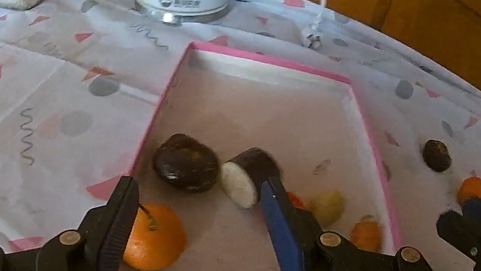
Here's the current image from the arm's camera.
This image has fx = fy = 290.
<question>If you scanned the image starting at its right edge, which would you reach last, the yellow fruit at pixel 328,206 or the dark round fruit at pixel 186,162?</question>
<answer>the dark round fruit</answer>
<question>If pixels are streamed from the bottom row upward, does the dark round fruit at pixel 186,162 arrive before the yellow fruit at pixel 328,206?</question>
<answer>no</answer>
